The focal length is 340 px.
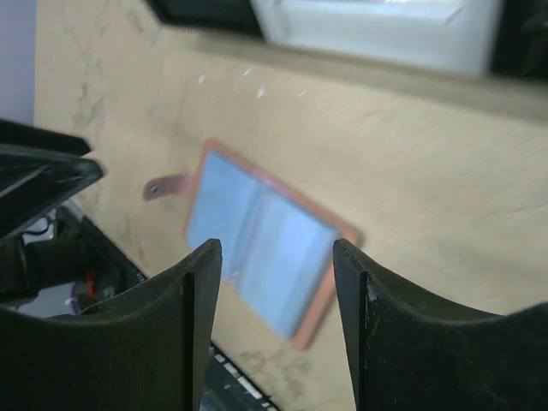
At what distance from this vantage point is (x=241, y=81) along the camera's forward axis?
0.261 metres

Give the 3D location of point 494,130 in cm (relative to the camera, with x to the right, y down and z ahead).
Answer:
(10.5, -3.9, 16.3)

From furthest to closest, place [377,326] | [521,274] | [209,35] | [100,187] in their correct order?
[100,187]
[209,35]
[521,274]
[377,326]

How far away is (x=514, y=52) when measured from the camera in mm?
124

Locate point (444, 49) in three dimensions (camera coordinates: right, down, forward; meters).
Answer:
(0.070, -0.068, 0.141)

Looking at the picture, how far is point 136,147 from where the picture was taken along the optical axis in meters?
0.367

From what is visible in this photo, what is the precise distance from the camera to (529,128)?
15.4cm

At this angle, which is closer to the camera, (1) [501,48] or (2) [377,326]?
(2) [377,326]

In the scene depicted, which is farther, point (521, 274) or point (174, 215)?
point (174, 215)

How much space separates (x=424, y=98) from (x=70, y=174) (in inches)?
8.72

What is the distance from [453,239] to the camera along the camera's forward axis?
180 millimetres

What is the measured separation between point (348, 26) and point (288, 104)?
8.1cm

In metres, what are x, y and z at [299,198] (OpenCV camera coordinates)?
(0.014, -0.008, 0.239)

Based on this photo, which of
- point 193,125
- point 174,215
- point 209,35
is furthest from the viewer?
point 174,215

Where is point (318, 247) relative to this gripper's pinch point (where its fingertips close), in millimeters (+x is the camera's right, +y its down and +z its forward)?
(27, 9, 80)

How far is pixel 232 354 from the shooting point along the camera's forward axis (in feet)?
1.003

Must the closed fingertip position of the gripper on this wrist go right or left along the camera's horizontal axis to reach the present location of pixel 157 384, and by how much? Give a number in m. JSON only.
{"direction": "left", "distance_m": 0.025}

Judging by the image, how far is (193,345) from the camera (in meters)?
0.099

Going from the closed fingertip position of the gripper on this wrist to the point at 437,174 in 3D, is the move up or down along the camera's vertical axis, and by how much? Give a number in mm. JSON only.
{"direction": "up", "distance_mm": 35}

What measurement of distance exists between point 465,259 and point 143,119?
1.057ft

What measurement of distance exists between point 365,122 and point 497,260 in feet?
0.341

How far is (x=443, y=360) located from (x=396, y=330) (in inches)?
0.61

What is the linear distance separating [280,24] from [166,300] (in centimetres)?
16.7

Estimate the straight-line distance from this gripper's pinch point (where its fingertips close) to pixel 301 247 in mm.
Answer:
90

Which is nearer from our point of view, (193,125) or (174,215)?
(193,125)

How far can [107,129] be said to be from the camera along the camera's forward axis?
1.320ft

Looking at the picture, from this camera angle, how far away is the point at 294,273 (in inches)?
9.57
